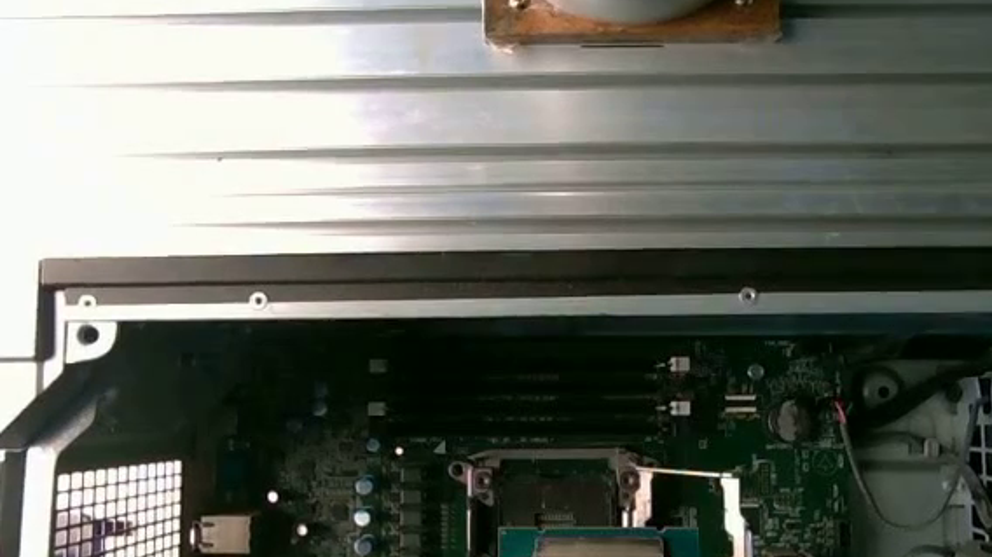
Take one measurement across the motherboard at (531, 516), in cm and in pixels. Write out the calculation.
Real size ~ 28.3 cm
Edges: (256, 522), (846, 510)
Size in pixels = sqrt((846 - 256)**2 + (522 - 510)**2) = 590 px
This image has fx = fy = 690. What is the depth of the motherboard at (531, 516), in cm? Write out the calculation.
Depth = focal length * real size / size in pixels = 690 * 28.3 / 590 = 33.1 cm
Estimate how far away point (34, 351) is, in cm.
19.7
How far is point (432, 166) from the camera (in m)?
0.37
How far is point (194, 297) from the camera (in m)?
0.20
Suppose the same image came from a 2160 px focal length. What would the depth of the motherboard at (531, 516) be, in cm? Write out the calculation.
Depth = focal length * real size / size in pixels = 2160 * 28.3 / 590 = 103.6 cm
